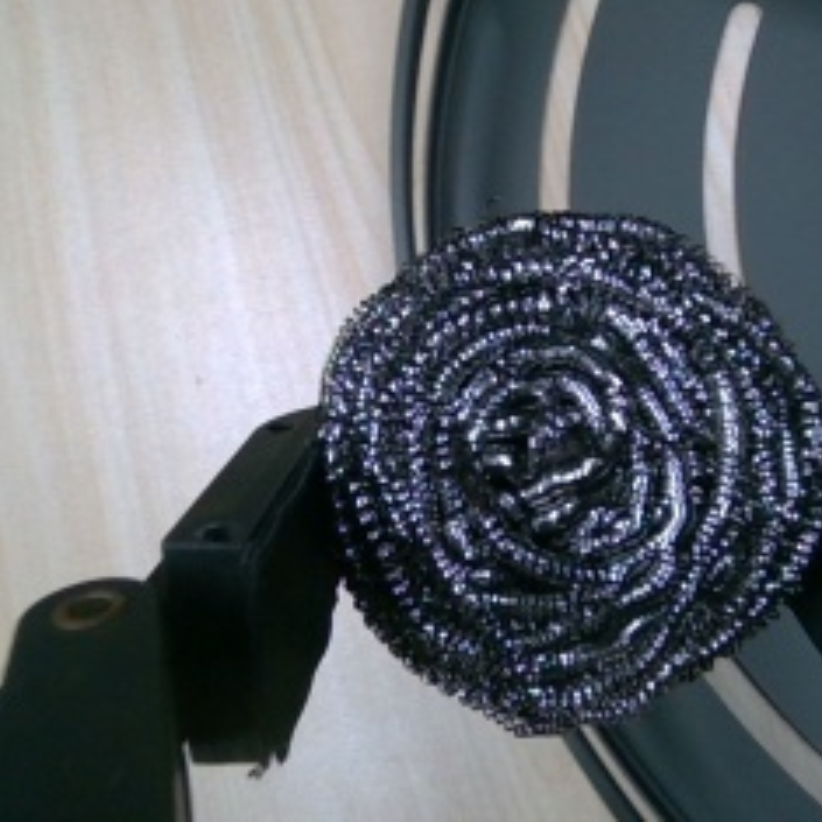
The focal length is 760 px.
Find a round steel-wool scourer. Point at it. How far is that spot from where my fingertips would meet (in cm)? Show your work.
Where the fingertips would meet: at (545, 446), depth ≈ 11.2 cm
Round steel-wool scourer: at (585, 463), depth ≈ 6.6 cm
Ahead = object depth − fingertip depth = 6.6 − 11.2 = -4.6 cm
Right of the fingertips ≈ 0.0 cm
Down from the fingertips ≈ -0.1 cm
Distance = √(ahead² + right² + down²) = √((-4.6)² + 0.0² + (-0.1)²) = 4.6 cm
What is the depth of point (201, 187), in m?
0.205
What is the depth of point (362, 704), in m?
0.185
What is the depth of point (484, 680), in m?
0.069
